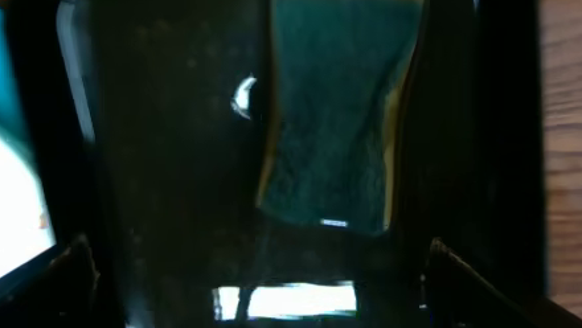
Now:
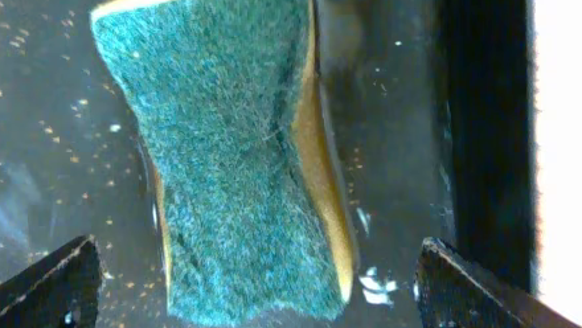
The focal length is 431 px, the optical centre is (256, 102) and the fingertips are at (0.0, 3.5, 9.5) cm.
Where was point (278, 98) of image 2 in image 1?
[382, 76]
